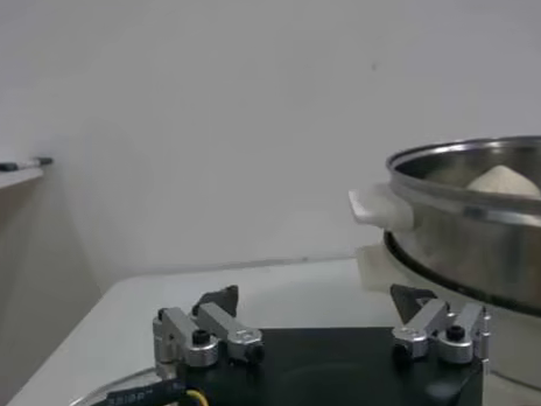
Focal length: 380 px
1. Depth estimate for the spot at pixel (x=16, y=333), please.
around 74.7 centimetres
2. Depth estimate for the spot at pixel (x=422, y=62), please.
around 59.6 centimetres
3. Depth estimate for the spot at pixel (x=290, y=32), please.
around 59.4 centimetres
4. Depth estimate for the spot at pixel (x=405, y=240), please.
around 30.1 centimetres
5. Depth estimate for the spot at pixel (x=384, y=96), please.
around 61.3 centimetres
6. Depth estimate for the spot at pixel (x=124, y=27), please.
around 60.4 centimetres
